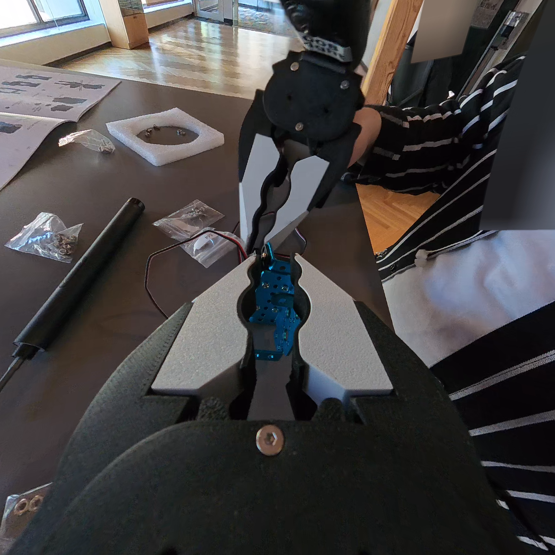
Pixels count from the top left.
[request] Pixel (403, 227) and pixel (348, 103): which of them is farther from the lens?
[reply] pixel (403, 227)
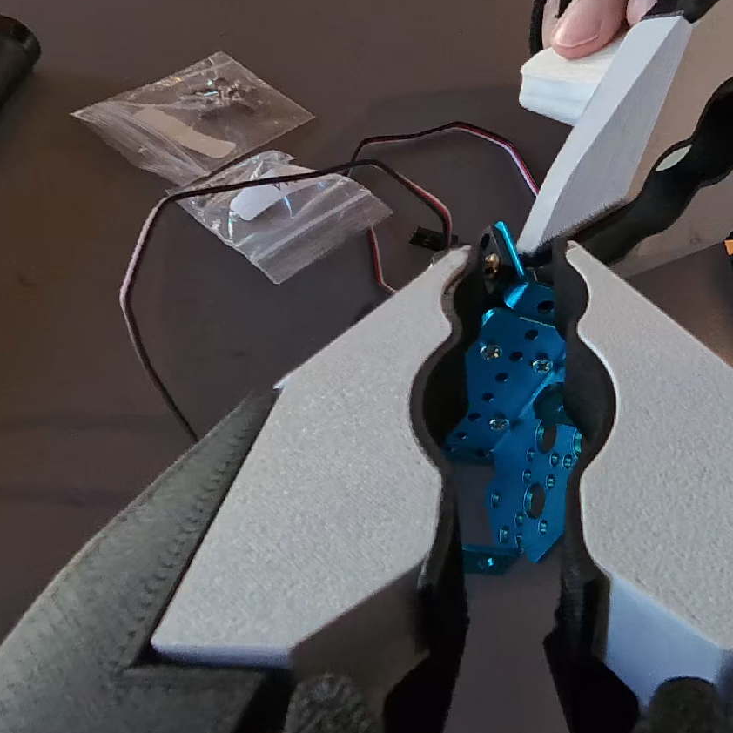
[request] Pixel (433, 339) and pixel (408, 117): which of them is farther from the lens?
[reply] pixel (408, 117)
